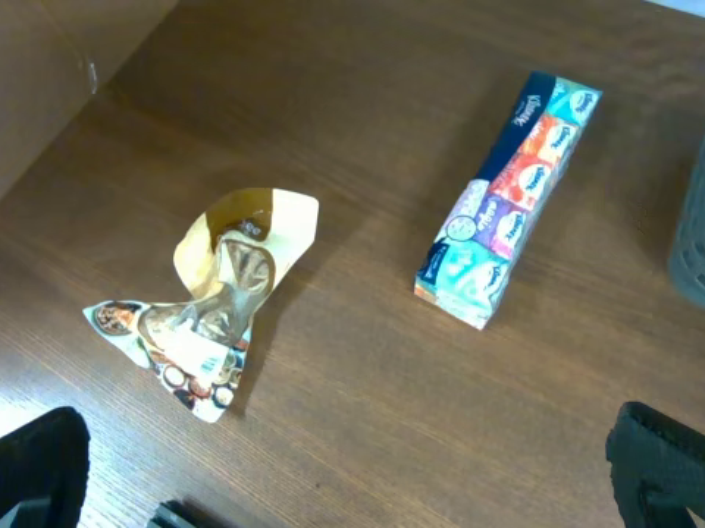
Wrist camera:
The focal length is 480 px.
Need the closer of the point at x=528, y=427 and the point at x=344, y=200 to the camera. -> point at x=528, y=427
Length of the straight line joining the tissue pack at x=510, y=198 and the point at x=401, y=110 (centimeters)? Just the number. -> 18.6
Work out which of the point at x=401, y=110 and the tissue pack at x=510, y=198 is closer to the camera. -> tissue pack at x=510, y=198
Estimate depth: the point at x=295, y=132. (Unit: centimeters) Just the number. -> 54.1
